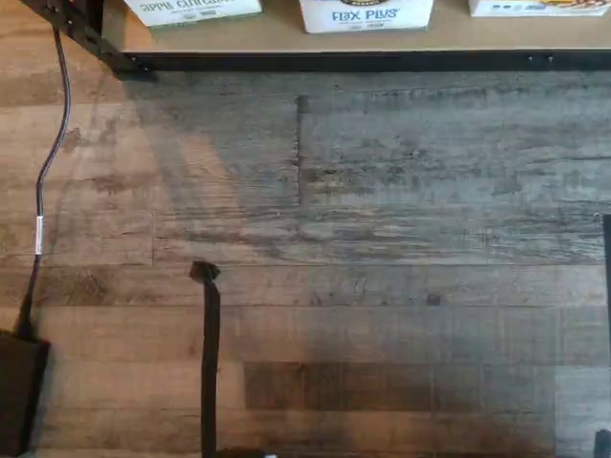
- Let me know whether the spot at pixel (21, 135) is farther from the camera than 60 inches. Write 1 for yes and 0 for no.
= 0
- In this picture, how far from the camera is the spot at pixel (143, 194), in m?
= 0.696
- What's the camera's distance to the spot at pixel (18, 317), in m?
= 0.707
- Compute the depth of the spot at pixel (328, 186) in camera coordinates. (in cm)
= 67.4
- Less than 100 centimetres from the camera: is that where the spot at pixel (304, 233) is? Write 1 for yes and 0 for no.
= 1
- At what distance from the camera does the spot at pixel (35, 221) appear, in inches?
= 28.0
